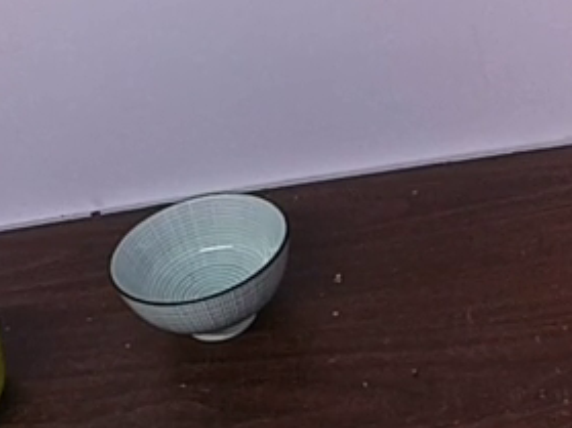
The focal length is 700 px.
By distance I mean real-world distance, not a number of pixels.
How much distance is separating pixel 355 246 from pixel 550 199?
14.8cm

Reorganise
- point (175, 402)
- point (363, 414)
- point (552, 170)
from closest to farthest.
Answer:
point (363, 414), point (175, 402), point (552, 170)

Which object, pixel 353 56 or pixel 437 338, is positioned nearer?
pixel 437 338

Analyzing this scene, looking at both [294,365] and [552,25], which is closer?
[294,365]

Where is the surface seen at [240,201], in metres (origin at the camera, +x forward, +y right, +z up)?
(0.448, -0.029, 0.008)

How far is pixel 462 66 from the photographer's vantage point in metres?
0.54

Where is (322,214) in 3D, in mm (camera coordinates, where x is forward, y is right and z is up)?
(526, 28, 0)

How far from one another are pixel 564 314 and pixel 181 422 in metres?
0.23

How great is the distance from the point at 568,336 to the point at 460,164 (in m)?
0.21

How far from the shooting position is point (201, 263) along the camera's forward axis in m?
0.46

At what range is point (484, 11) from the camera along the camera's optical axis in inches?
20.06

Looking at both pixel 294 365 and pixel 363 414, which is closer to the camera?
pixel 363 414

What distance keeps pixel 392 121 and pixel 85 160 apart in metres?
0.27

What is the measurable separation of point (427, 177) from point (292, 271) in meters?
0.14

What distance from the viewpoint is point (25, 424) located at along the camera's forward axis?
394 mm

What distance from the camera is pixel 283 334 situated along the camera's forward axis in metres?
0.42

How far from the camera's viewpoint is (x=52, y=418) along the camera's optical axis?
39.4cm

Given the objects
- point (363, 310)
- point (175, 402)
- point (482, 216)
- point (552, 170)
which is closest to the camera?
point (175, 402)

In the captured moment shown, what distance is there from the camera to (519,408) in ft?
1.09

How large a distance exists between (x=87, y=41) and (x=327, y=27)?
193mm

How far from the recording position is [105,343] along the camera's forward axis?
0.45m

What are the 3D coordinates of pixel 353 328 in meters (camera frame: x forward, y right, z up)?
(0.412, 0.040, -0.069)

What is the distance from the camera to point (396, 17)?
517mm
